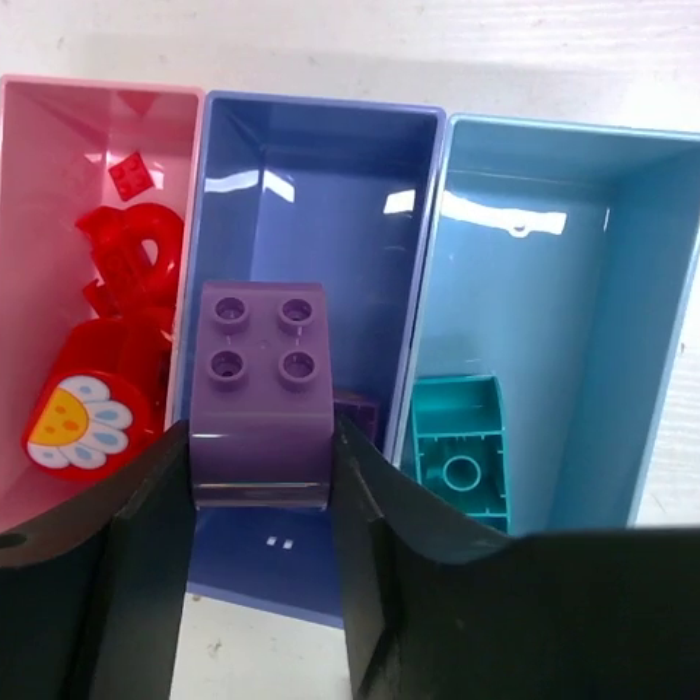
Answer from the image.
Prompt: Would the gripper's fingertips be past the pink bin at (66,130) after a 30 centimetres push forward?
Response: Yes.

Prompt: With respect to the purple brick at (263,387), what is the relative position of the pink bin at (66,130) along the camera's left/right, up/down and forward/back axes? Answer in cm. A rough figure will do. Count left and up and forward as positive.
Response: 8, 10, 9

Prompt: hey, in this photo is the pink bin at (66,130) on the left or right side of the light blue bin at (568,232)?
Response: left

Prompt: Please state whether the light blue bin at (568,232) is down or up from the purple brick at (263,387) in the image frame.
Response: up

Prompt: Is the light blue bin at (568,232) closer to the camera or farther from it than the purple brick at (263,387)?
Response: farther

